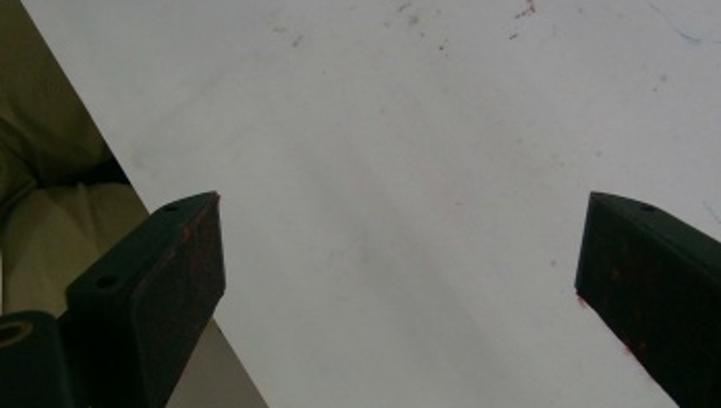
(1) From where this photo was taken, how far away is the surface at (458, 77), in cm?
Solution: 23.2 centimetres
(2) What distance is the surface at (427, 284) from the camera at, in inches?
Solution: 8.7 inches
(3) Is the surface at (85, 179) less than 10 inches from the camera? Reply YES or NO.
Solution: NO
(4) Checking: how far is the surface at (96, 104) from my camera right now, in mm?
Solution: 239 millimetres
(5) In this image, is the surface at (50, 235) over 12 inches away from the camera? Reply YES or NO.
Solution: YES
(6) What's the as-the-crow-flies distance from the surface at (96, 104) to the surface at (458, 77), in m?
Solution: 0.194 metres
